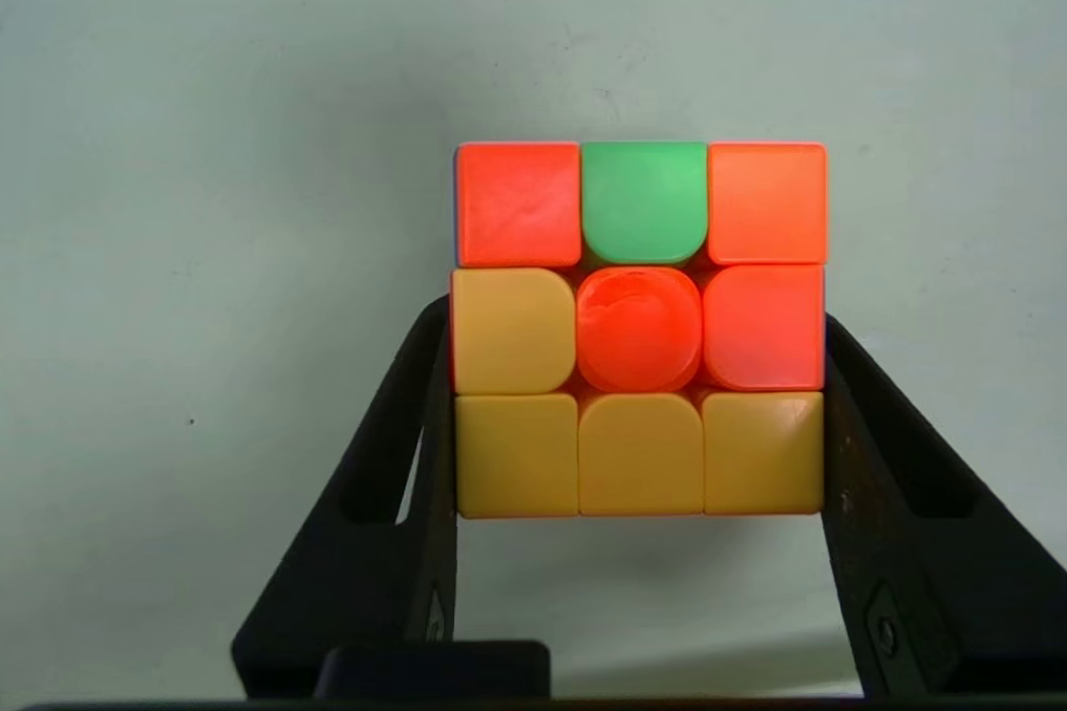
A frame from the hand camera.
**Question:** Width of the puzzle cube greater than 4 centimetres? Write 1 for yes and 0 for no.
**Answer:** 0

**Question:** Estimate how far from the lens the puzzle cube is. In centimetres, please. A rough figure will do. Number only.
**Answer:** 11

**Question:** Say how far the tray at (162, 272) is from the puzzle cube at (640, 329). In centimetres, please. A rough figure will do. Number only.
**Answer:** 14

